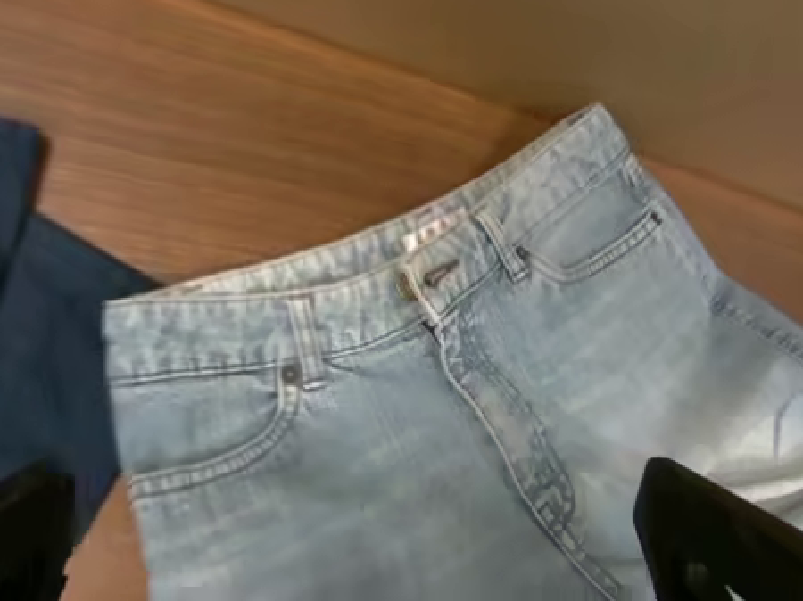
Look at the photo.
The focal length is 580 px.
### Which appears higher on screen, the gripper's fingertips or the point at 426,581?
In the picture, the gripper's fingertips appear higher than the point at 426,581.

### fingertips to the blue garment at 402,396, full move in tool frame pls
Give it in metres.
You'd move 0.023m right, 0.134m down and 0.200m forward.

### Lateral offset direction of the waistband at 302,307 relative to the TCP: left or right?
That's left.

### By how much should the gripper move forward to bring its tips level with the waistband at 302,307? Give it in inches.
Estimated 8.5in.

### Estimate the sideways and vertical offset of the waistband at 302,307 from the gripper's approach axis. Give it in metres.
Shift 0.034m left and 0.085m down.

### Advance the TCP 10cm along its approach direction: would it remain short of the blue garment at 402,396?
yes

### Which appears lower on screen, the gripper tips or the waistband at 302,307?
In the frame, the gripper tips appear lower than the waistband at 302,307.

